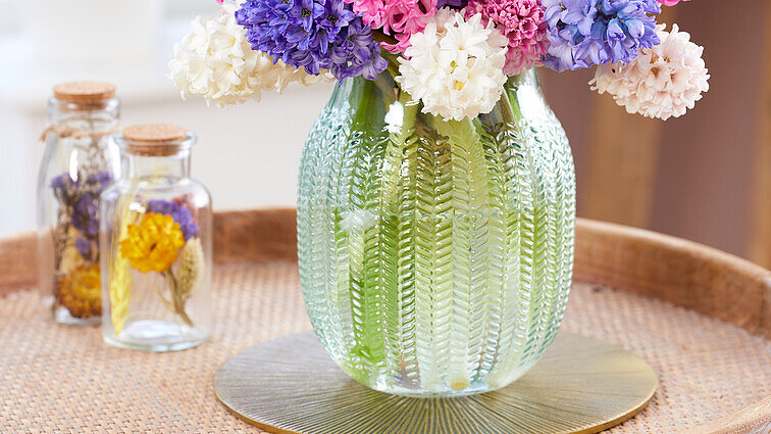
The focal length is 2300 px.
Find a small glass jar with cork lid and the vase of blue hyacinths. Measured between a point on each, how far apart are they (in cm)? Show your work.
Small glass jar with cork lid: at (75, 196), depth ≈ 158.7 cm
Vase of blue hyacinths: at (441, 38), depth ≈ 130.7 cm
Offset in the image plane ≈ 28.7 cm
Depth offset = 158.7 - 130.7 = 28.0 cm
Total distance = sqrt(offset in the image plane^2 + depth offset^2) = sqrt(28.7^2 + 28.0^2) = 40.1 cm
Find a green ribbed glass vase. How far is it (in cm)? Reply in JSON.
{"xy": [434, 236], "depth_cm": 136.9}
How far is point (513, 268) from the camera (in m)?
1.390
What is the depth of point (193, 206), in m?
1.524
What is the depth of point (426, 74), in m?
1.290
